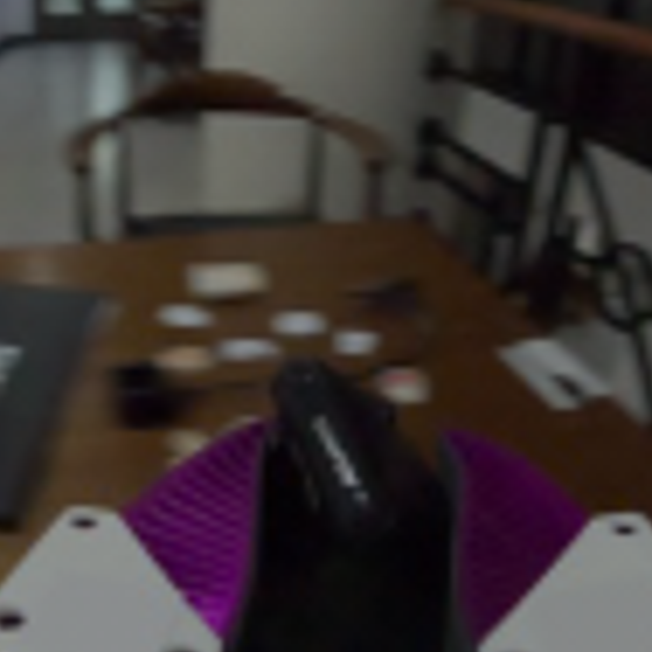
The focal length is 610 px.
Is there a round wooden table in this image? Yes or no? No
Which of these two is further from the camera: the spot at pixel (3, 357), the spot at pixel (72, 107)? The spot at pixel (72, 107)
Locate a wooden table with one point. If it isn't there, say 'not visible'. (135, 287)
